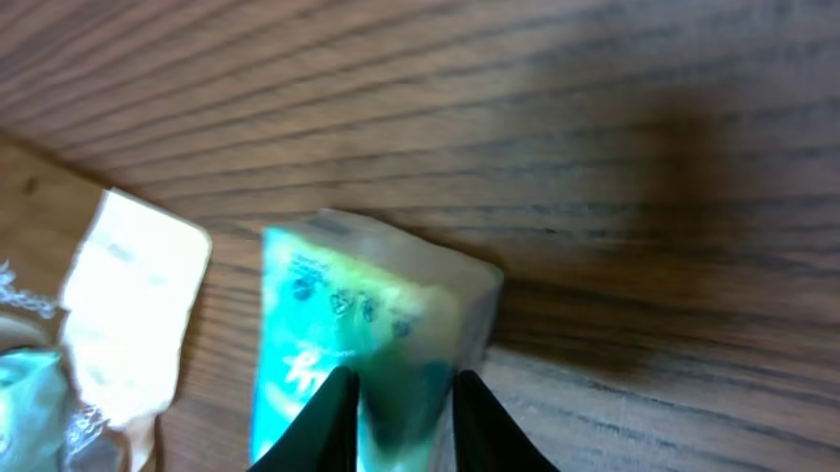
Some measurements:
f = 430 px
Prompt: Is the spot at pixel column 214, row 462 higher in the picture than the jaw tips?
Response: no

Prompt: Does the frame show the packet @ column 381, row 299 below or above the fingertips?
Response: above

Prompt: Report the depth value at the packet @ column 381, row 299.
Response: 8.5 centimeters

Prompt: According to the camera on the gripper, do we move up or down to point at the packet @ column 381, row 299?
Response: up

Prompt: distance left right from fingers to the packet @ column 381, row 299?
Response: 0.7 centimeters to the left

